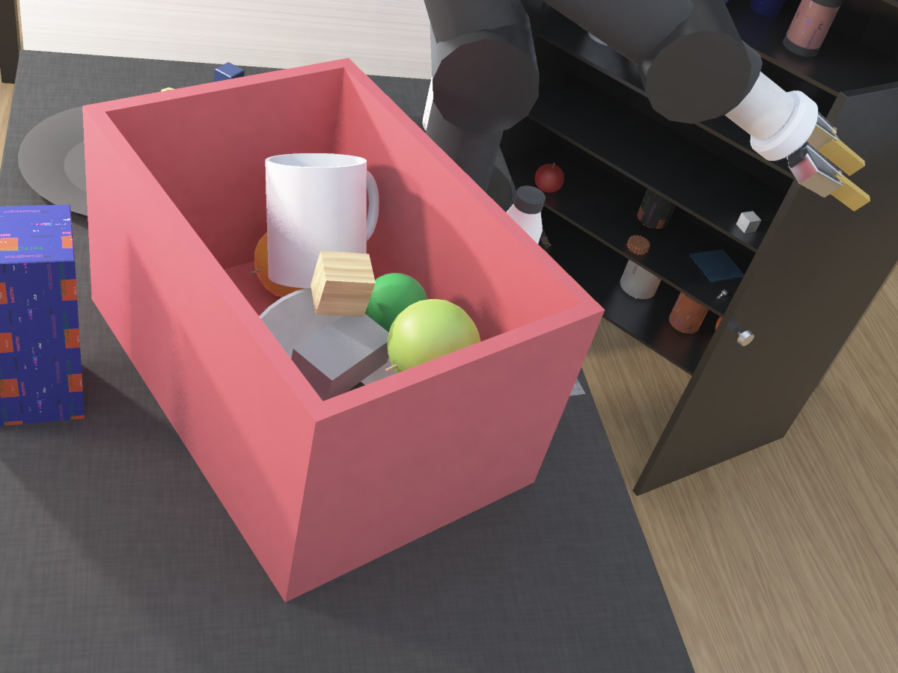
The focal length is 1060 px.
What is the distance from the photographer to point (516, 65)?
105.6 centimetres

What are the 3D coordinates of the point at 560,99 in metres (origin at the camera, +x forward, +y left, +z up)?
(2.239, -0.236, 0.500)

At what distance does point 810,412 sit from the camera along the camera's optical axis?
87.49 inches

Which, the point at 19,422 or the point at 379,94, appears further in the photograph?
the point at 379,94

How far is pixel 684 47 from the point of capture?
1078mm

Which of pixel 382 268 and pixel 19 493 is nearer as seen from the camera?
pixel 19 493

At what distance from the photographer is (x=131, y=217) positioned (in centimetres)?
86.2

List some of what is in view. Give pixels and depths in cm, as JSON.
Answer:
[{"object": "mug", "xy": [316, 211], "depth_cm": 91.0}]

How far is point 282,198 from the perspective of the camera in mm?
914

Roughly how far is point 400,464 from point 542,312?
6.94 inches

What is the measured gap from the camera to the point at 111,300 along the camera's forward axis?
0.977 m

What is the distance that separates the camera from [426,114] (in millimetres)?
1333

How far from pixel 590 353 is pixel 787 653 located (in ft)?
2.348

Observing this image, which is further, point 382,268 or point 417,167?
point 382,268

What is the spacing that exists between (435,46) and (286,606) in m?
0.582

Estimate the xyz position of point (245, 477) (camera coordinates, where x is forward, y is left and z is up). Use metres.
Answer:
(0.825, 0.158, -0.110)

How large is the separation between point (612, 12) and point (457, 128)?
199 mm

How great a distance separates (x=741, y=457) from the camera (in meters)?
2.089
